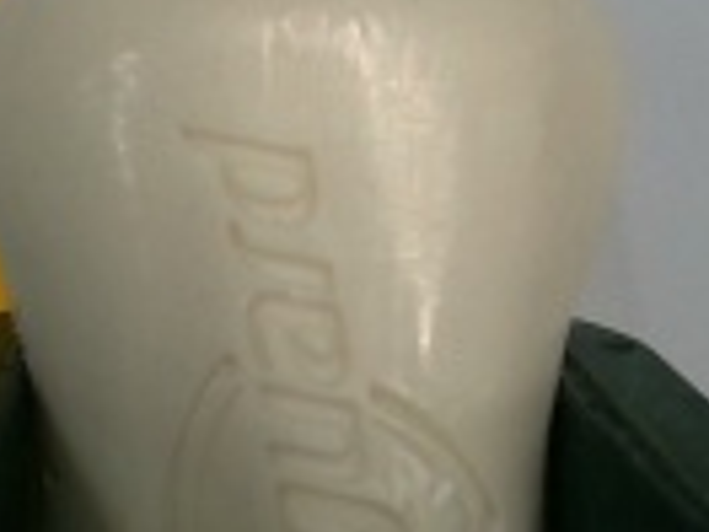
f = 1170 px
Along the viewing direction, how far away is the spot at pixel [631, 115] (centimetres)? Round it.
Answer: 20 centimetres
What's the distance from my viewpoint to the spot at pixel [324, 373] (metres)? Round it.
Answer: 0.07 metres
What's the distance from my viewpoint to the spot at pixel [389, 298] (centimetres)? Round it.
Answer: 7 centimetres
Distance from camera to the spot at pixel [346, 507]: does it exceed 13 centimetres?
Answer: no
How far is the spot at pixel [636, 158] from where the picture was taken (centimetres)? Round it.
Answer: 20 centimetres
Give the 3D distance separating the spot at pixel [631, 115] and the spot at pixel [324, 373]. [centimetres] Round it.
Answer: 14 centimetres
